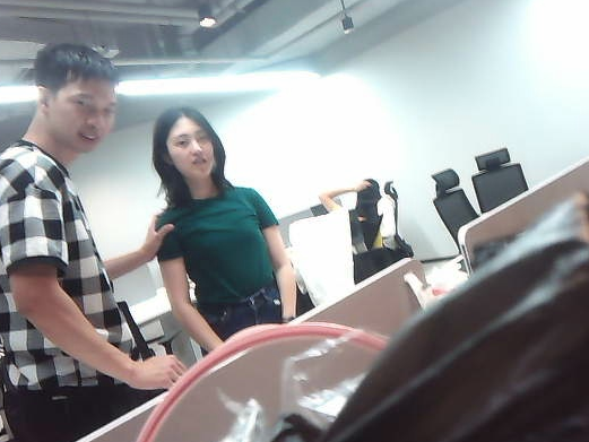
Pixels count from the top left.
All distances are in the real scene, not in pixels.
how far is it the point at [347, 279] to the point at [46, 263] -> Roughly 3.7 feet
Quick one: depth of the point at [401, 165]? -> Roughly 16.9 feet
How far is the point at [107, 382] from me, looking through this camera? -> Roughly 4.0 feet
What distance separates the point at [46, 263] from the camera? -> Roughly 3.6 feet
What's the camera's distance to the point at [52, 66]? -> Roughly 4.2 feet
